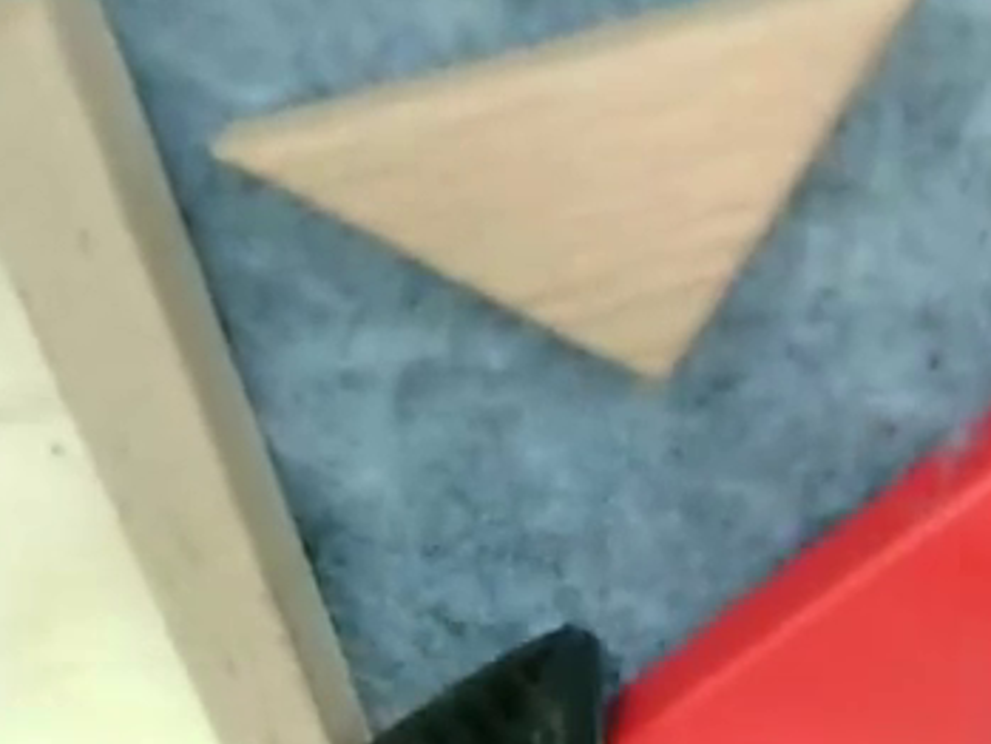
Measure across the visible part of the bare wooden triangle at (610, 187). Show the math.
Actual size ≈ 2.4 cm
Endpoints: (570, 38), (661, 378)
Size in the image = sqrt((661 - 570)^2 + (378 - 38)^2) = 352 px
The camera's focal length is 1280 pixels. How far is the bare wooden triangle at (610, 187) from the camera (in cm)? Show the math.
Distance = focal length * actual size / size in the image = 1280 * 2.4 / 352 = 8.7 cm
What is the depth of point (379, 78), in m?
0.091
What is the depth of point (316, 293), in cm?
9.8
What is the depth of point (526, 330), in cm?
9.9
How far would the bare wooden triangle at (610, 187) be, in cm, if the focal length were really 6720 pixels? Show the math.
Distance = focal length * actual size / size in the image = 6720 * 2.4 / 352 = 45.8 cm
